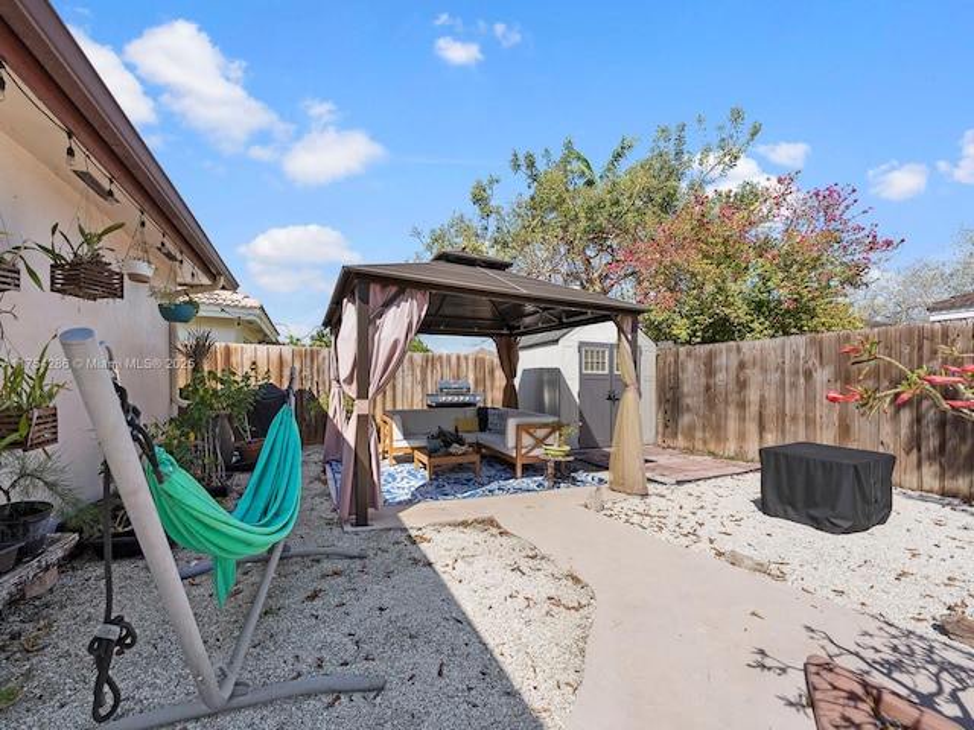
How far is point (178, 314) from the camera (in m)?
4.672
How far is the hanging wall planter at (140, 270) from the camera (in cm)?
367.4
